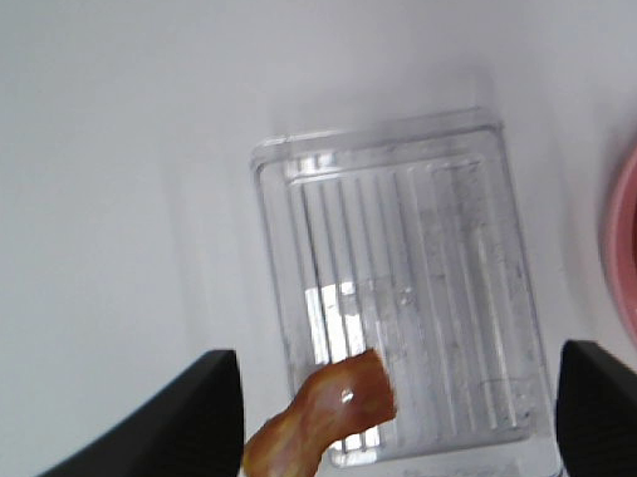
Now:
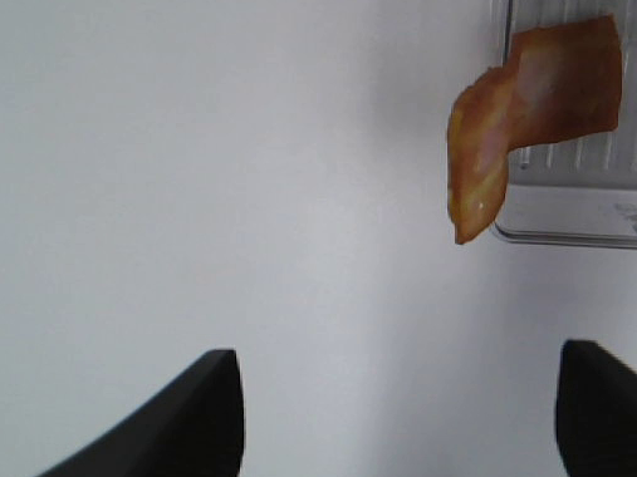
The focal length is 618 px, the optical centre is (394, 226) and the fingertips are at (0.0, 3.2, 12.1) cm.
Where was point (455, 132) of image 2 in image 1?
[247, 464]
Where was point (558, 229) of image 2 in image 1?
out of view
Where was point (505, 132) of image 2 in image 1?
[294, 447]
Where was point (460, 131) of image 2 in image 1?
[249, 463]
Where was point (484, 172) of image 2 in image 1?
out of view
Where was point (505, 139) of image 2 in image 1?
[297, 450]
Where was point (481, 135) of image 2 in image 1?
[270, 458]
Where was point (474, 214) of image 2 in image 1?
out of view
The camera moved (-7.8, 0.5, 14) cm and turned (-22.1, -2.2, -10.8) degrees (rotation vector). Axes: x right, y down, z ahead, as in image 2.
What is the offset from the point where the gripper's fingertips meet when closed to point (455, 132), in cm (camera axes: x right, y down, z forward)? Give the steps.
In image 1: (247, 464)
Lens distortion: small
Without the rotation = (247, 464) rotated by (22.1, 2.2, 10.8) degrees = (262, 188)
Parallax in x = 262 - 455 = -193 px
Pixels from centre = 262 - 394 = -132 px
Depth = (focal length × move right - pixels from centre × move ahead) / parallax = (618 × (-7.8) - (-132) × 14) / (-193) = (-4820.4 - (-1848)) / (-193) = -2972.4 / (-193) = 15.4 cm
Right of the camera = (x - centre x) × depth / focal length = (455 - 394) × 15.4 / 618 = 1.5 cm
Down from the camera = (y - centre y) × depth / focal length = (132 - 226) × 15.4 / 618 = -2.3 cm
Offset = (right, down, depth) - fingertips = (1.5, -2.3, 15.4) - (0.0, 3.2, 12.1) = (1.5, -5.5, 3.3) cm
If I closed now, would that point be between the fingertips? no
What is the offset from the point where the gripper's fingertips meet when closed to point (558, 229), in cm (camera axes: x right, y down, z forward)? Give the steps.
In image 1: out of view, so can't triangulate
Depth ≈ 21.0 cm
Right of the camera = (x - centre x) × depth / focal length = (558 - 394) × 21.0 / 618 = 5.6 cm
Down from the camera = (y - centre y) × depth / focal length = (229 - 226) × 21.0 / 618 = 0.1 cm
Offset = (right, down, depth) - fingertips = (5.6, 0.1, 21.0) - (0.0, 3.2, 12.1) = (5.6, -3.1, 8.9) cm
If I closed now, would that point be between the fingertips? no
